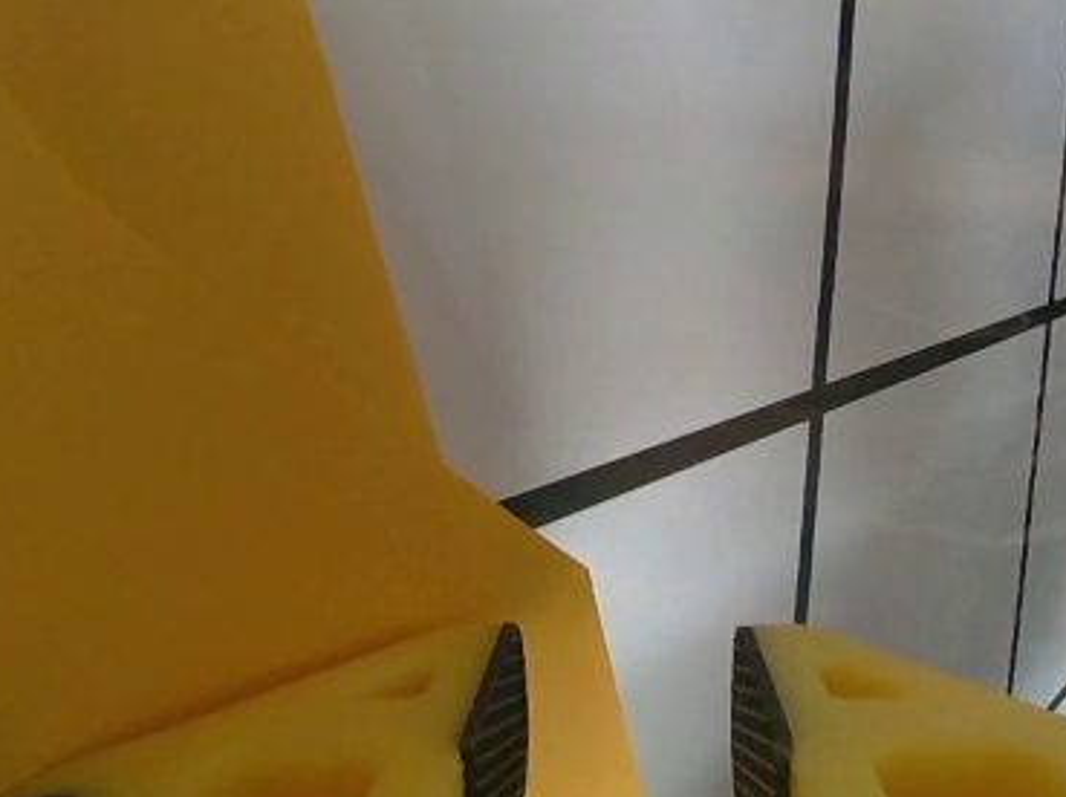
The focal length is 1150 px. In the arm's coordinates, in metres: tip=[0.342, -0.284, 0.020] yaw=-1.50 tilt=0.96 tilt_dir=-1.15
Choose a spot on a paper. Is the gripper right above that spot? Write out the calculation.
Paper: pixel (39, 425)
Going straight down, the gripper lands at: (546, 642)
Error right in the image ≈ -0.040 m
Error up in the image ≈ 0.029 m
Image right, in the arm's axes = (cos(yaw), sin(yaw)) = (cos(-1.50), sin(-1.50)) = (0.071, -0.997)
Image up, in the arm's axes = (-sin(yaw), cos(yaw)) = (0.997, 0.071)
Move = error right × image right + error up × image up = -0.040 × (0.071, -0.997) + 0.029 × (0.997, 0.071) = (0.026, 0.042) m
Goal = tip + move = (0.342, -0.284) + (0.026, 0.042) = (0.368, -0.242) m
Length of the move = √(0.026² + 0.042²) = 0.049 m
Lined up (within 0.02 m)? 0.049 ≥ 0.02, so no
